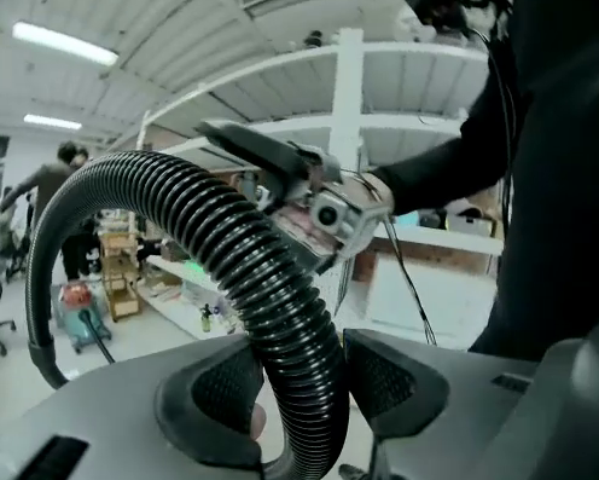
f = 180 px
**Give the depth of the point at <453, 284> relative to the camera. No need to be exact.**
Close to 23 inches.

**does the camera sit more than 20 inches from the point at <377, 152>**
yes

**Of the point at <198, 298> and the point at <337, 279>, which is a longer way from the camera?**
The more distant is the point at <198, 298>.

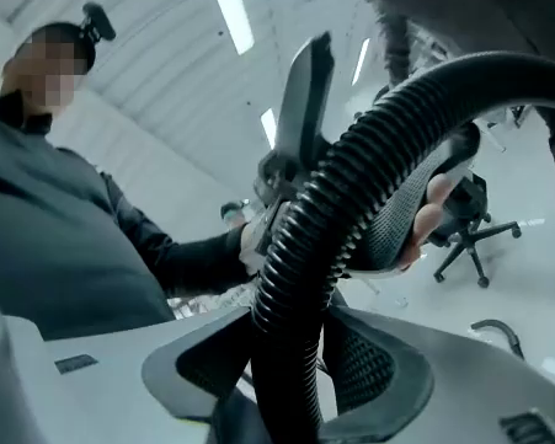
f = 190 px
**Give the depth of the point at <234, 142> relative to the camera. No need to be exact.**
Close to 118 inches.

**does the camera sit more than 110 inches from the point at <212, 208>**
yes

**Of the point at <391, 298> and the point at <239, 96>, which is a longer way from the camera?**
The more distant is the point at <239, 96>.

